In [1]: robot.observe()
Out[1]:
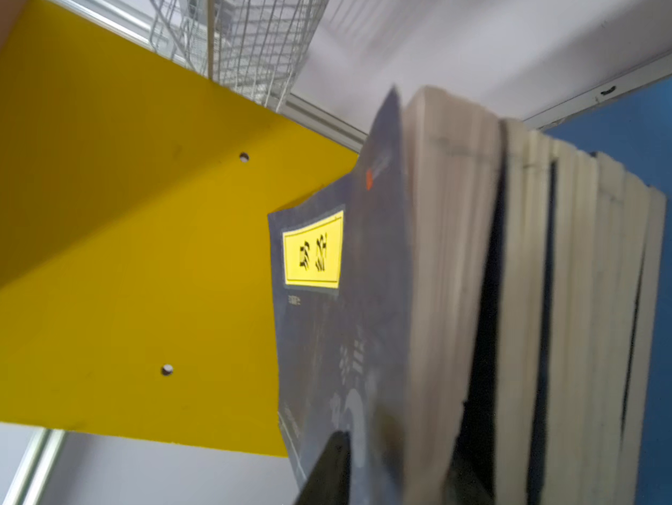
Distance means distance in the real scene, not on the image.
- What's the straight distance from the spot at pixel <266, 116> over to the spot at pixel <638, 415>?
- 246 mm
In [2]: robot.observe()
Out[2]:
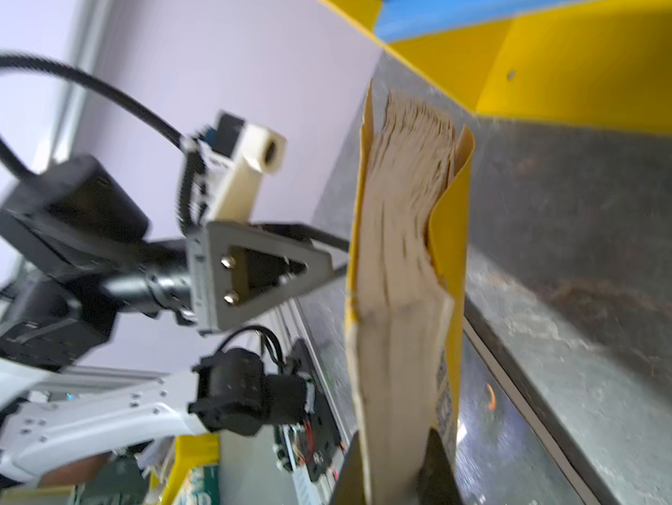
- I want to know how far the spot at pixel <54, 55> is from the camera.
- 552 mm
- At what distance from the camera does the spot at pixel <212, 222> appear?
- 239 mm
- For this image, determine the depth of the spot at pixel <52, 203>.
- 261 mm
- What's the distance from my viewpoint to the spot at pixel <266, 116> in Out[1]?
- 254 mm
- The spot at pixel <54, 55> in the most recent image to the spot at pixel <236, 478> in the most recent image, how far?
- 684 mm
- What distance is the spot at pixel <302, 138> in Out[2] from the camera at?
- 676 mm
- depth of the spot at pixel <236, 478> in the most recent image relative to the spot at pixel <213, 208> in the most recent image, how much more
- 419 mm
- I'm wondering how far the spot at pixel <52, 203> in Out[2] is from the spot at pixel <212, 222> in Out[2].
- 106 mm
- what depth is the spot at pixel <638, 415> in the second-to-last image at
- 93 mm
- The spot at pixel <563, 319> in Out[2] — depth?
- 242 mm
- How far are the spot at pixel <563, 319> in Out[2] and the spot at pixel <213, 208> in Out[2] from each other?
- 267 mm
